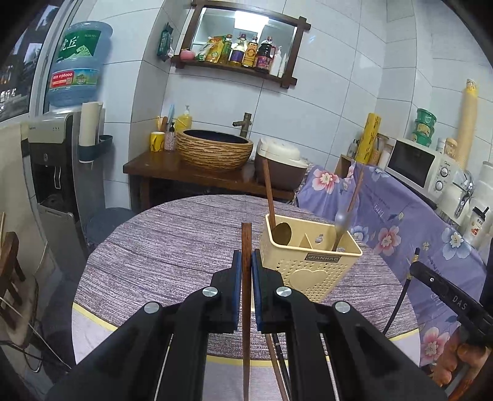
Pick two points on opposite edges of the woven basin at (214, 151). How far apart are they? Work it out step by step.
Physical span ≈ 34.7 cm
Edge pixels: (175, 146), (248, 159)
Apparent span = √((248 - 175)² + (159 - 146)²) = 74 px
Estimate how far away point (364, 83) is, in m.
0.988
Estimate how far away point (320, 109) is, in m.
1.096
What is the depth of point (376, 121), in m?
0.926
